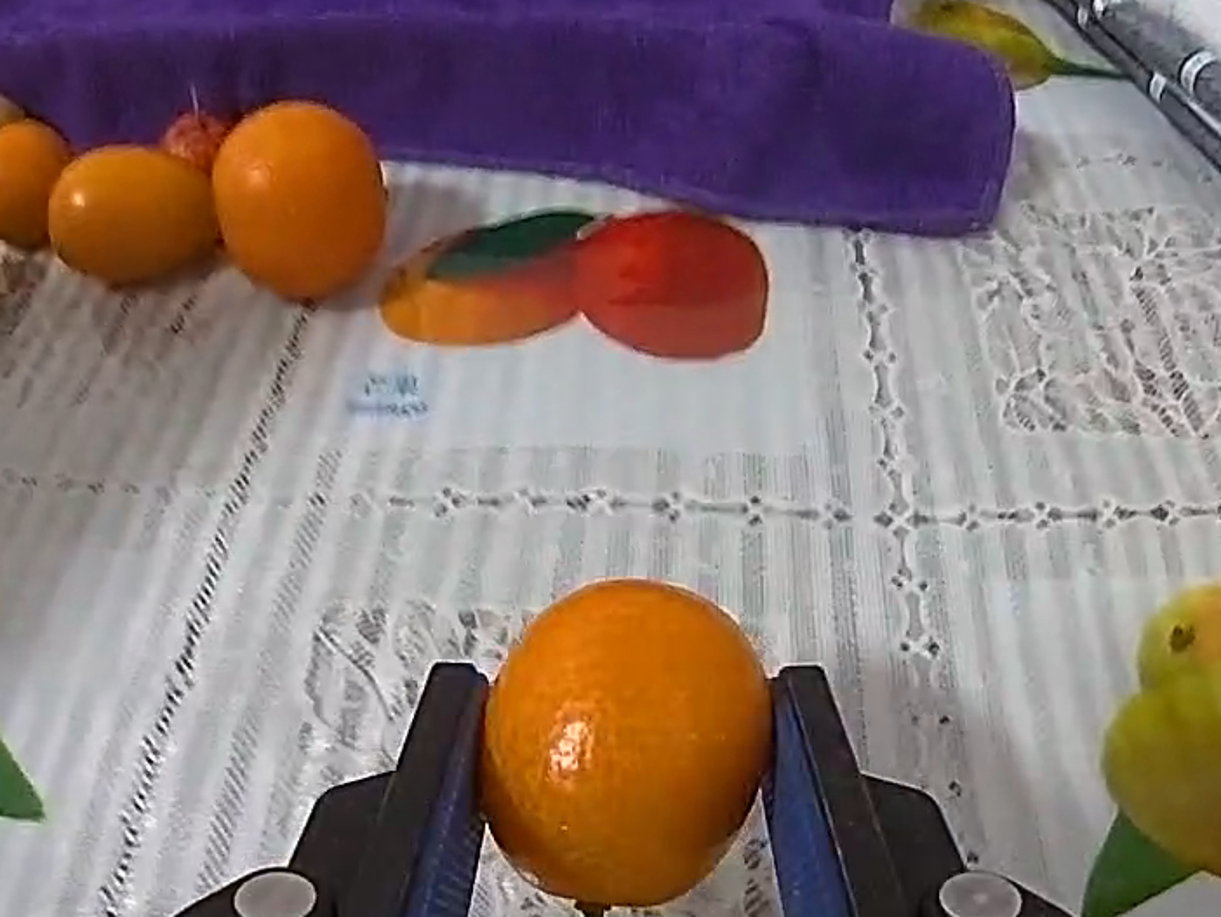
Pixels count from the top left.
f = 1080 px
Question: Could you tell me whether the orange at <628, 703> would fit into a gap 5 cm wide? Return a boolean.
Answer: true

